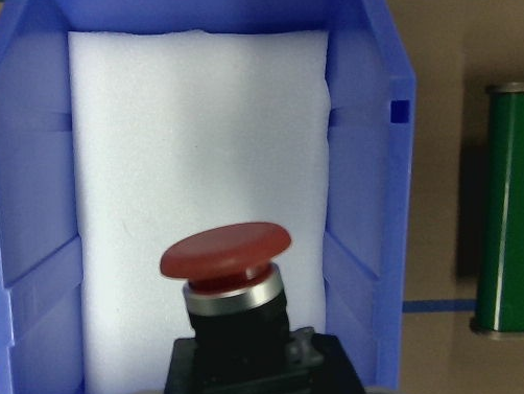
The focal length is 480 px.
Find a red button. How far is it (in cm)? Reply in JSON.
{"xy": [228, 257], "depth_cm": 14.1}
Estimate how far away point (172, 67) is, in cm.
31.8
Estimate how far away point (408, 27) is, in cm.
34.9
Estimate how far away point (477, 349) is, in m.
0.38
